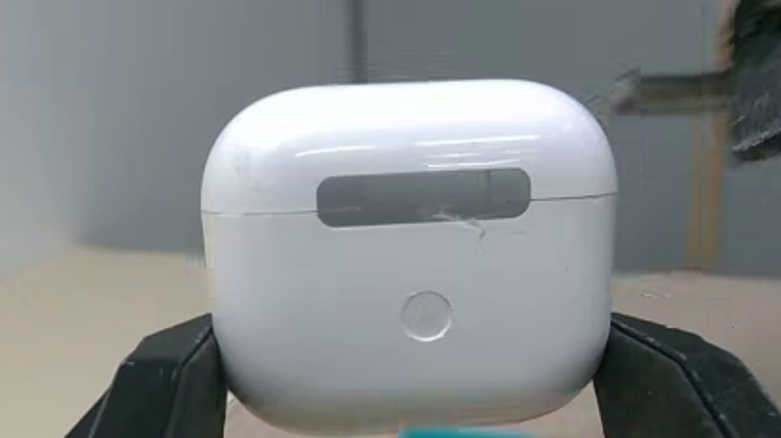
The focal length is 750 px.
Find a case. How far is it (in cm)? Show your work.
Pixel: (412, 249)
Edges: (207, 266), (613, 248)
Apparent size = √((613 - 207)² + (266 - 248)²) = 406 px
Physical size ≈ 4.9 cm
Depth = focal length × physical size / apparent size = 750 × 4.9 / 406 = 9.1 cm
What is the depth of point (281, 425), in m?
0.094
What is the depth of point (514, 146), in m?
0.085
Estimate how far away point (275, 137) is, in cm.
8.5
